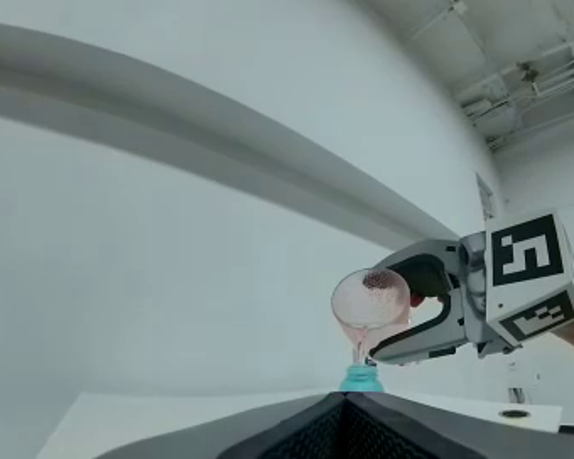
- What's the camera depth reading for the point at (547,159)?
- 1812 millimetres.
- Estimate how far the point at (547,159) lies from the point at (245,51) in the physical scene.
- About 2994 millimetres.
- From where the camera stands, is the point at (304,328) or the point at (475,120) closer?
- Going with the point at (304,328).
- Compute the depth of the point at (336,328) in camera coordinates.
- The point at (336,328) sits about 831 millimetres away.
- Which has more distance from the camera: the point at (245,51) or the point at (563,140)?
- It would be the point at (563,140).
